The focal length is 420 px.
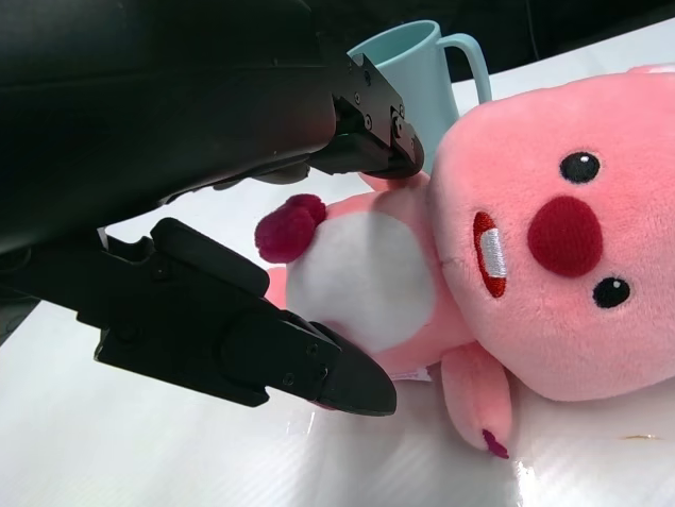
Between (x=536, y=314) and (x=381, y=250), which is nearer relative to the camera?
(x=536, y=314)

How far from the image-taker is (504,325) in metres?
0.124

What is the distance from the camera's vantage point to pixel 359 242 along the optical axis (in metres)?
0.146

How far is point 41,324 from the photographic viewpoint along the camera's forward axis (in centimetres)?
42.9

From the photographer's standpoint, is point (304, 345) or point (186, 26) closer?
point (186, 26)

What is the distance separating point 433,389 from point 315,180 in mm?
253

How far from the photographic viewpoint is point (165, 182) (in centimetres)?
6.7

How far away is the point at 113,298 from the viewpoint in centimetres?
7.9

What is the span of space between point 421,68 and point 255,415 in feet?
0.764

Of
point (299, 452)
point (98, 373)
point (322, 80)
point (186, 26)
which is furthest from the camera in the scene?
point (98, 373)

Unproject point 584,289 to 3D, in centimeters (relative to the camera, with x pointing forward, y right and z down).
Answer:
(11.4, 6.8, 1.0)

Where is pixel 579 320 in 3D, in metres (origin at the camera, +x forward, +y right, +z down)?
(0.115, 0.067, 0.019)

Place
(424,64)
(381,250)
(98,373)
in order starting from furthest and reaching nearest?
(98,373) → (424,64) → (381,250)

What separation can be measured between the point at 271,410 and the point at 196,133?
194mm

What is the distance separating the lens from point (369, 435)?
196 mm

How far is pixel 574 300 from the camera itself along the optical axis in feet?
0.378

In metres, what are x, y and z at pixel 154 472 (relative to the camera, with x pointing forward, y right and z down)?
(0.233, -0.101, 0.122)

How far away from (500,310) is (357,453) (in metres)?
0.108

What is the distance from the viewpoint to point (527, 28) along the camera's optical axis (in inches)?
26.26

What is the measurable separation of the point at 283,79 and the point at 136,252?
0.045 meters

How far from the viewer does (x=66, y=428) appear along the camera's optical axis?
29.2 centimetres

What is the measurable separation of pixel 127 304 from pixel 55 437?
11.18 inches

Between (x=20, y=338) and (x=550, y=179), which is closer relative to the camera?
(x=550, y=179)
